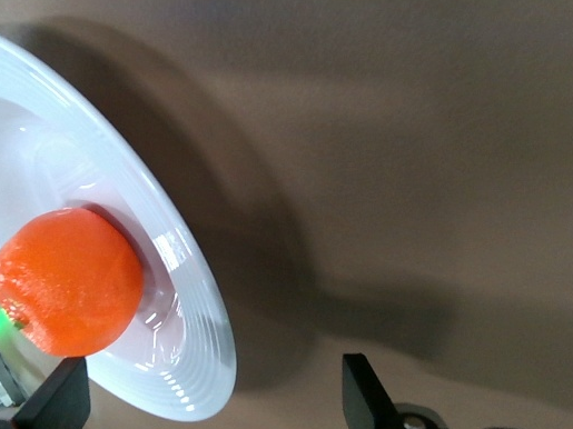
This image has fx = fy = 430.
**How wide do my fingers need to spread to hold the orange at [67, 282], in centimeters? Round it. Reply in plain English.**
From the image, the width of the orange at [67, 282] is estimated at 7 cm.

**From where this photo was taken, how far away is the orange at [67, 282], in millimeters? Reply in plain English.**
The orange at [67, 282] has a depth from the camera of 189 mm.

